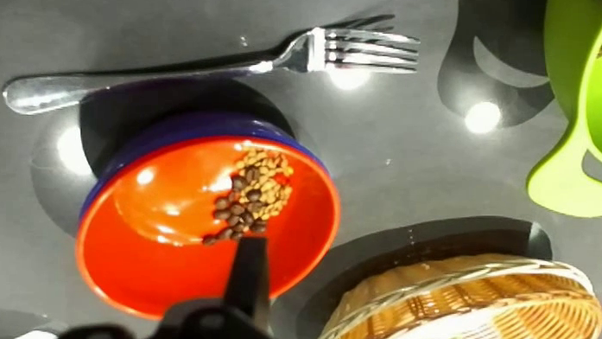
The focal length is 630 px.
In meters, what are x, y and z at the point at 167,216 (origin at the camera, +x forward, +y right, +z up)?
(0.376, -0.078, -0.028)

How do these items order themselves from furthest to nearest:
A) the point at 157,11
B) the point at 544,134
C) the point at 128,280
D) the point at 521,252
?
the point at 521,252 > the point at 544,134 > the point at 128,280 > the point at 157,11

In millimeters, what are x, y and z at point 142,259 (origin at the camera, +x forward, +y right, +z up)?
(374, -93, -53)

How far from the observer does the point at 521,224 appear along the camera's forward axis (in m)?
0.477

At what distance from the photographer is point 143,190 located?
0.360 meters

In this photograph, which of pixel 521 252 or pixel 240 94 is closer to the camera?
pixel 240 94

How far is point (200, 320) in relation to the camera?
113 millimetres

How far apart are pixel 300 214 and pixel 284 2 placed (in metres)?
0.121

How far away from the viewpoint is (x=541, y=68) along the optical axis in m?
0.382

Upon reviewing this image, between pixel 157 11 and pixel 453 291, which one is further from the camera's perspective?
pixel 453 291

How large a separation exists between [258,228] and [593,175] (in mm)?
197

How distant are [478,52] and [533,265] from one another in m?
0.162

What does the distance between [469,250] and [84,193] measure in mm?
284

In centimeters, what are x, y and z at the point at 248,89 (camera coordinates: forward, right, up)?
(34.5, -2.8, 4.3)

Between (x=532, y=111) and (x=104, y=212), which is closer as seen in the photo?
(x=104, y=212)

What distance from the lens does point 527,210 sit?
0.467 metres

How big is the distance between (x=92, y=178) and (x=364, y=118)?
0.158m

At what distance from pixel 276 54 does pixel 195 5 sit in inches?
1.89

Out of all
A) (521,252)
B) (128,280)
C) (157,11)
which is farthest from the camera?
(521,252)

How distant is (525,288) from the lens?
426mm

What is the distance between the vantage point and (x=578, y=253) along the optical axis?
1.715ft

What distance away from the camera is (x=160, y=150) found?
0.298 metres

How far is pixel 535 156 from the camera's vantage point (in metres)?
0.430
